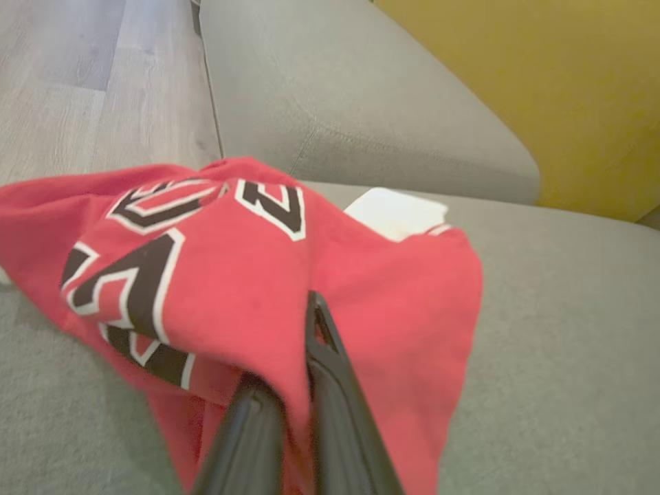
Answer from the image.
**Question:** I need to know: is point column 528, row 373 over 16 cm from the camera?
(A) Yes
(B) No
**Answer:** A

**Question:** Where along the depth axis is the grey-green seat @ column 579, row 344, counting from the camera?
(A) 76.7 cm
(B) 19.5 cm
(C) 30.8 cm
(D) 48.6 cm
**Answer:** C

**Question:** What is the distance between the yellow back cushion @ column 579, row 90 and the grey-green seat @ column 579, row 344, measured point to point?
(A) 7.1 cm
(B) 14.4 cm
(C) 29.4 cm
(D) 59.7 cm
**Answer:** D

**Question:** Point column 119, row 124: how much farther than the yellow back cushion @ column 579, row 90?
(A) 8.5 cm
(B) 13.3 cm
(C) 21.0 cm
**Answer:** B

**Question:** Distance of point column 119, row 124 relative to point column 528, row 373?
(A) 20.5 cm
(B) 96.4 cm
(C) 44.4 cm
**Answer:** B

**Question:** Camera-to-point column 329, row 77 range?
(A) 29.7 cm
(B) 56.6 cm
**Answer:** B

